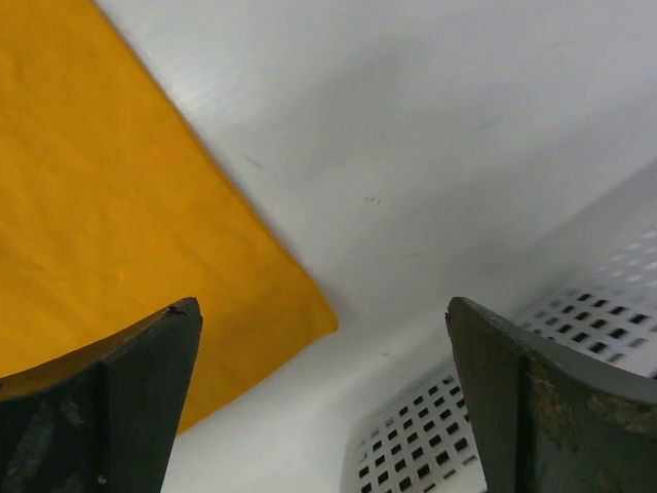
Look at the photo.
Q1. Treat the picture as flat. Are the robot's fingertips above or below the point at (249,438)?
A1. above

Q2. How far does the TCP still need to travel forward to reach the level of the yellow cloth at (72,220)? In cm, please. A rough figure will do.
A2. roughly 7 centimetres

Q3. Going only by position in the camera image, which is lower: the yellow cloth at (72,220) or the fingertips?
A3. the fingertips

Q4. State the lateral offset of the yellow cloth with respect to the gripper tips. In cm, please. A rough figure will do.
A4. 12 centimetres to the left

